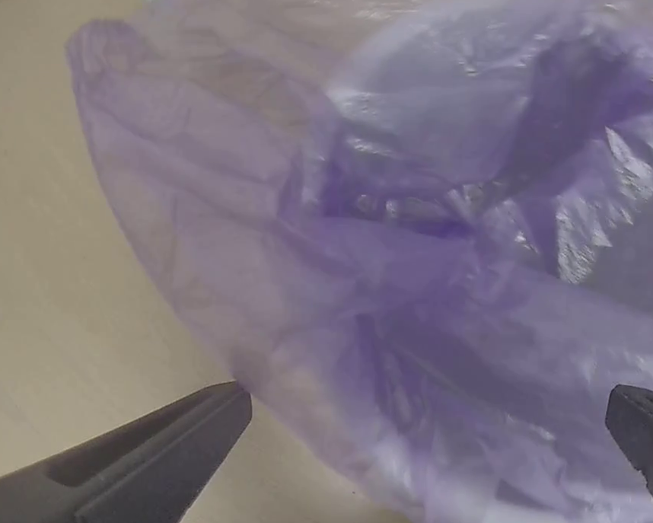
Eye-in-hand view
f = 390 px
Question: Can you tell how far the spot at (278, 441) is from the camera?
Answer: The depth is 34.1cm.

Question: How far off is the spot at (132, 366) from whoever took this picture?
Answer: It's roughly 35.1cm from the lens.

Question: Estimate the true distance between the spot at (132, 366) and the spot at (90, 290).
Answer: Roughly 8.0cm.

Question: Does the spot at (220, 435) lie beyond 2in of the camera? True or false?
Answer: True

